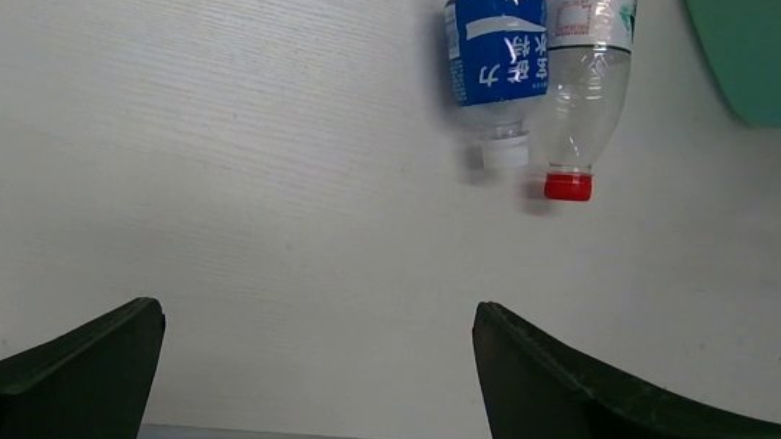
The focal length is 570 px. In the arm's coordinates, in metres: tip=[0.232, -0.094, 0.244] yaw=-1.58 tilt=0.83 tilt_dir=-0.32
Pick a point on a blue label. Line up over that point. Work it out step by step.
Blue label: at (497, 22)
Spot straight below the gripper: (216, 237)
Error right in the picture: about 0.163 m
Error up in the picture: about 0.133 m
Picture right, in the arm's axes = (cos(yaw), sin(yaw)) = (cos(-1.58), sin(-1.58)) = (-0.009, -1.000)
Picture up, in the arm's axes = (-sin(yaw), cos(yaw)) = (1.000, -0.009)
Move = error right * picture right + error up * picture up = 0.163 * (-0.009, -1.000) + 0.133 * (1.000, -0.009) = (0.132, -0.164) m
Goal = tip + move = (0.232, -0.094) + (0.132, -0.164) = (0.364, -0.258) m
Length of the move = sqrt(0.132^2 + (-0.164)^2) = 0.211 m
Lined up to begin with (within 0.02 m)? 0.211 >= 0.02, so no
